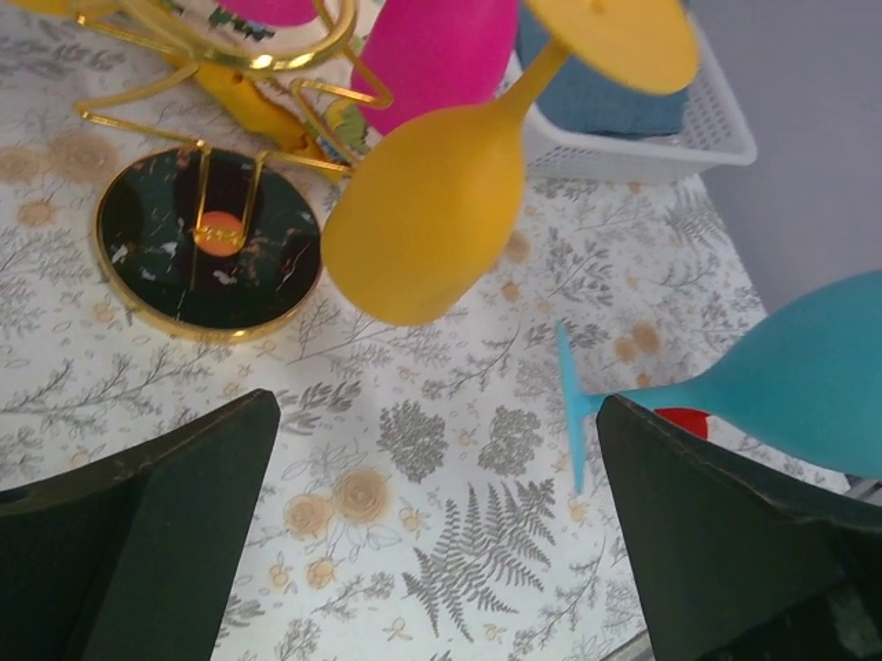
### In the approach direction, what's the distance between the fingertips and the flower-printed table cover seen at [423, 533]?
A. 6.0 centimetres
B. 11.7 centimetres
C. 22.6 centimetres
A

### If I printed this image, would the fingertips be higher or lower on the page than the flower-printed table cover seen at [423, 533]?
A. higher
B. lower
A

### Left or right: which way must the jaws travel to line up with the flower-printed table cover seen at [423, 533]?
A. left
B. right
A

